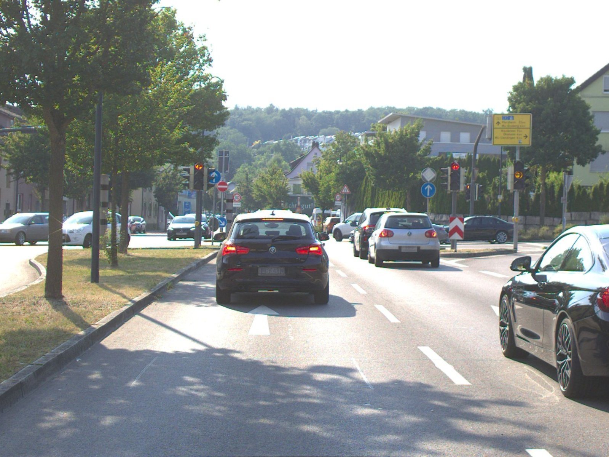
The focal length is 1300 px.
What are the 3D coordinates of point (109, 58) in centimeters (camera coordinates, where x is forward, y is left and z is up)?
(1846, 277, 239)

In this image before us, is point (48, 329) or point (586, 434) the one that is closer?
point (586, 434)

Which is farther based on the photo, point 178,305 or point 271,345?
point 178,305

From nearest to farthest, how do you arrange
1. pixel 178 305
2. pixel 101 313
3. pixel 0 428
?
pixel 0 428 < pixel 101 313 < pixel 178 305

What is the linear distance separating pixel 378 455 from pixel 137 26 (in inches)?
392

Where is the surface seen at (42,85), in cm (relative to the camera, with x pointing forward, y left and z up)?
(1694, 341, 184)

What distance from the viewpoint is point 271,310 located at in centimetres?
1932

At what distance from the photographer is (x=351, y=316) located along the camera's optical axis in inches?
721

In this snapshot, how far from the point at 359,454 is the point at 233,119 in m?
31.3

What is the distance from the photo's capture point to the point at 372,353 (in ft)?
44.9

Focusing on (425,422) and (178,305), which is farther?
(178,305)

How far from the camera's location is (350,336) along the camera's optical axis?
50.9 feet

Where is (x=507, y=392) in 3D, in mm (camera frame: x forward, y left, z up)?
(10929, -1699, -1365)

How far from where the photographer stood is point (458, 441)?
8.56m

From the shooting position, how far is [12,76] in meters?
16.4

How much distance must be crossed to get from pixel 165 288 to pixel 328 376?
1080 cm

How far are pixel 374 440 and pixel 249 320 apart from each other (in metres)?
8.95

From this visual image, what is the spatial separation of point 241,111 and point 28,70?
2289 centimetres

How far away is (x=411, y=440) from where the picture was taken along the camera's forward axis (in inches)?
339

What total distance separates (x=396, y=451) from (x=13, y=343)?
595 cm

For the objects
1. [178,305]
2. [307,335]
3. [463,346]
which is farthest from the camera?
[178,305]

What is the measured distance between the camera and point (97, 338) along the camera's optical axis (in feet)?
45.3

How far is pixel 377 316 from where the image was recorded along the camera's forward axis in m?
18.3
